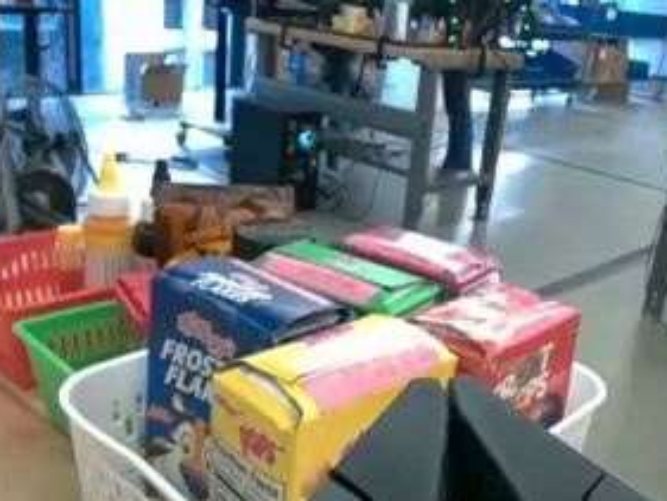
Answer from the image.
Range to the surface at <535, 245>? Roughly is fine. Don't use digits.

Nine feet.

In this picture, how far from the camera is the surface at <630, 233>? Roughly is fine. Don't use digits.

Nine feet.

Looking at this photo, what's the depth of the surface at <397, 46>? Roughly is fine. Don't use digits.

Seven feet.

